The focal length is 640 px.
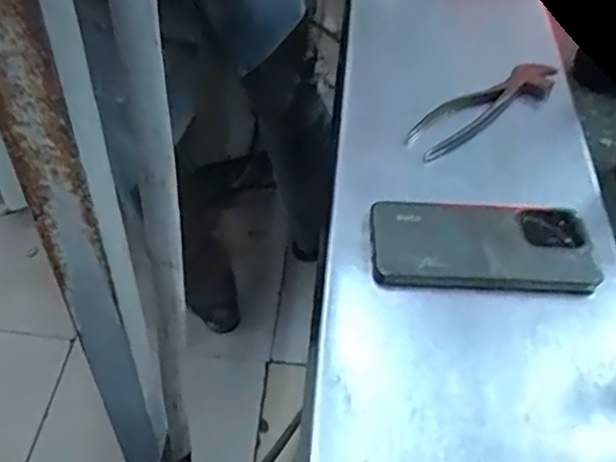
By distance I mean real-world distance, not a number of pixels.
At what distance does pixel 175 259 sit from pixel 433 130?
0.35m

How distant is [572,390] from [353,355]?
14.8 cm

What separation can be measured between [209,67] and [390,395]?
1.825 feet

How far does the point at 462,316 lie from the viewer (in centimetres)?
46.1

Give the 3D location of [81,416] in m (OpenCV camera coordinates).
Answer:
(-0.432, 0.354, 1.216)

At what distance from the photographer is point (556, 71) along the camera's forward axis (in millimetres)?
657

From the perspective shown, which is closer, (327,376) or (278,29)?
(327,376)

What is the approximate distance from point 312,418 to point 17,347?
106.0 centimetres

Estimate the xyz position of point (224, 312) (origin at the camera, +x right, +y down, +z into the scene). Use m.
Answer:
(-0.169, 0.164, 1.290)

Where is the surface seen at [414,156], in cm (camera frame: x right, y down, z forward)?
(9.6, -6.7, 57.3)

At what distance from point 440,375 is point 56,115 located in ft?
0.98

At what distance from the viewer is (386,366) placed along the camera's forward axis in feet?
1.43

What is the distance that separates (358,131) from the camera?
58.2cm

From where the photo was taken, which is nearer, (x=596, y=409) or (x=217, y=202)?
(x=596, y=409)

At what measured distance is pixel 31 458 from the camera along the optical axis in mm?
1151

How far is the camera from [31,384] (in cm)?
122.8

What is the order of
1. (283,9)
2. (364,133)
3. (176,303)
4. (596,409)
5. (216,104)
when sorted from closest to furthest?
(176,303) < (596,409) < (364,133) < (283,9) < (216,104)

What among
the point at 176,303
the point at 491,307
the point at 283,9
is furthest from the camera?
the point at 283,9

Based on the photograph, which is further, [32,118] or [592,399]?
[592,399]

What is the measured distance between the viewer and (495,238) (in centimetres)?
50.1

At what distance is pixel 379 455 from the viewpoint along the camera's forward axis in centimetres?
39.4

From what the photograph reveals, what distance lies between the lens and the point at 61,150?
25.1 centimetres

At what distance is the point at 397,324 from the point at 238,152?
112.1 cm
